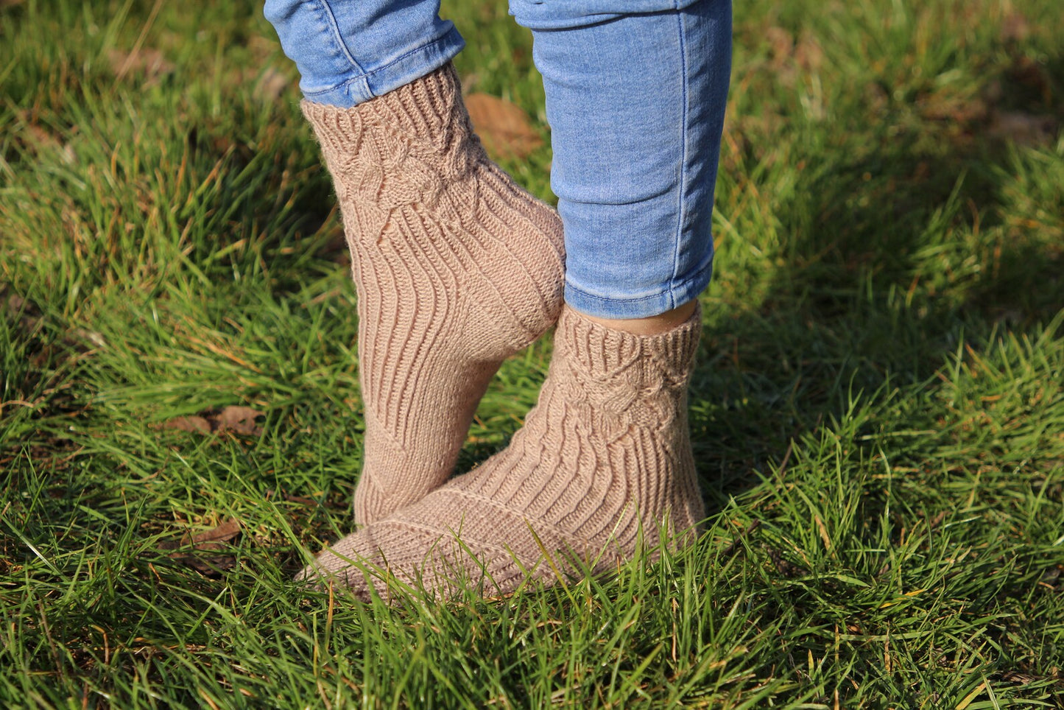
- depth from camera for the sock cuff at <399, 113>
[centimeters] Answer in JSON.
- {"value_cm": 80.0}
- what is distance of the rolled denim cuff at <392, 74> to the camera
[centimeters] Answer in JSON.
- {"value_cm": 78.6}
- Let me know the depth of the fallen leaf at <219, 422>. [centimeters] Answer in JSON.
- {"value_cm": 106.9}
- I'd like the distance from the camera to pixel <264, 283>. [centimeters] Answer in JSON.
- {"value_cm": 119.7}
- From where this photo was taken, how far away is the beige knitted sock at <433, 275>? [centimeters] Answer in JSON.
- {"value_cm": 85.6}
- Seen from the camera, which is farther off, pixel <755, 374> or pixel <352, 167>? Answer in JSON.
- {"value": "pixel <755, 374>"}
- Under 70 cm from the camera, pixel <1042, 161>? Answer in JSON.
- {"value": false}
